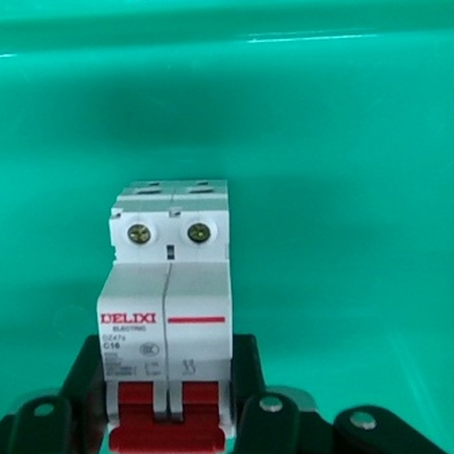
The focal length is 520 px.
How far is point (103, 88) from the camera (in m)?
0.188
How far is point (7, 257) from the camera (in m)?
0.208
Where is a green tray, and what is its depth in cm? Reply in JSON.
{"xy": [410, 112], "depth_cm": 18.5}
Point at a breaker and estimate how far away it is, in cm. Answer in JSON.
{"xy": [164, 308], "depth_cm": 13.9}
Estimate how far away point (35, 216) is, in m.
0.203
